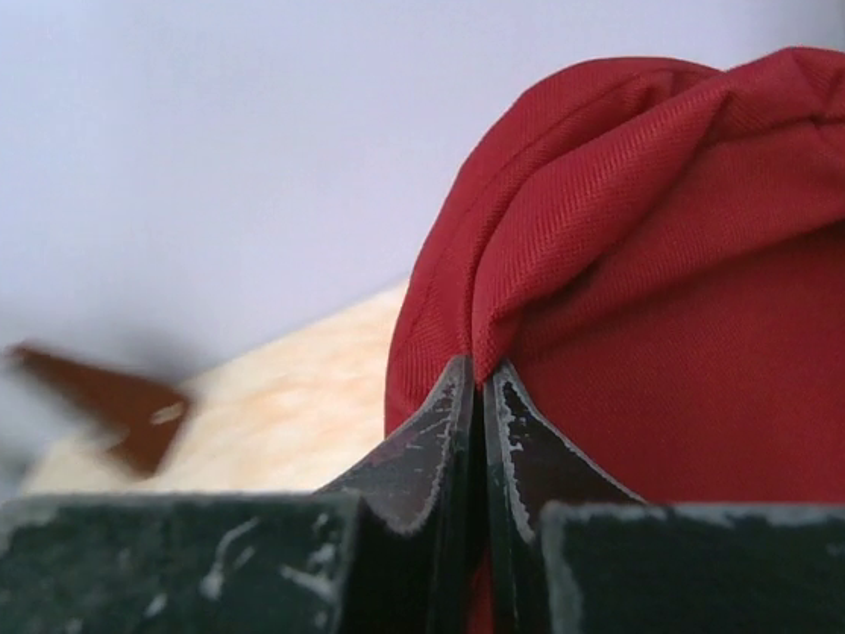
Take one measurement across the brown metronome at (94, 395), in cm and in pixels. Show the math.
Real span ≈ 19.8 cm
Edges: (10, 348), (173, 440)
Span in the image = √((173 − 10)² + (440 − 348)²) = 187 px
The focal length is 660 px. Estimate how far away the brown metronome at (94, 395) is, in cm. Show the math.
Depth = focal length × real span / span in the image = 660 × 19.8 / 187 = 69.9 cm
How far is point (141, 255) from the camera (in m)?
0.71
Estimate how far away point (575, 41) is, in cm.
58.2
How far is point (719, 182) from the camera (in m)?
0.17
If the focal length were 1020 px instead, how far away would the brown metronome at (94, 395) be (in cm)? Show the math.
Depth = focal length × real span / span in the image = 1020 × 19.8 / 187 = 108.0 cm
